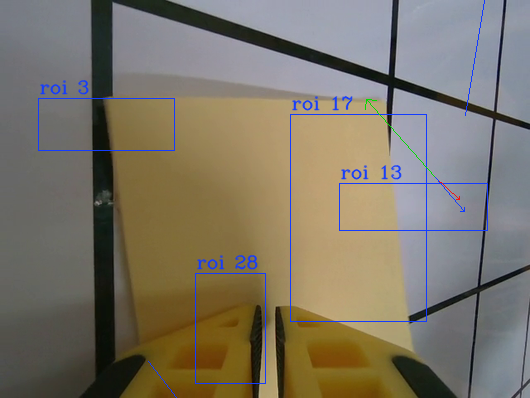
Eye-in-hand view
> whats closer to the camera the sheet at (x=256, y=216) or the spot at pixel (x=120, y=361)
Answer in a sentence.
It looks like the spot at pixel (x=120, y=361) is nearer.
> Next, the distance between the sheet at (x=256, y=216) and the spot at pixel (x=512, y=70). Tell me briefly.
About 196 mm, straight-line.
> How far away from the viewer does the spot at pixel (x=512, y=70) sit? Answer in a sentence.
The depth is 192 mm.
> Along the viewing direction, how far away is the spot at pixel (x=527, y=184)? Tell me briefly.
About 224 mm from the camera.
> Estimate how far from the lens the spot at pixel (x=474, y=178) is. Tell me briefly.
Approximately 174 mm.
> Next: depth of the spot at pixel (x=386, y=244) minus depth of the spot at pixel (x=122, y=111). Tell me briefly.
About 60 mm.
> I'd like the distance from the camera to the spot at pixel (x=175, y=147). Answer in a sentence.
The depth is 77 mm.
